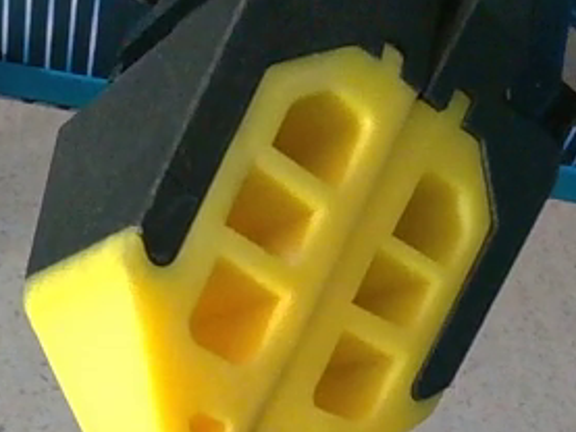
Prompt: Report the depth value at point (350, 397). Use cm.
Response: 10.7 centimeters

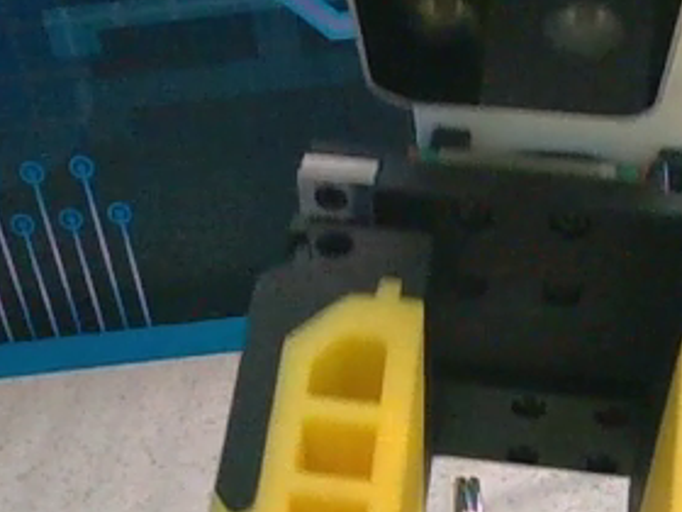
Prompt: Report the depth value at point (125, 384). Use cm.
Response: 68.0 centimeters

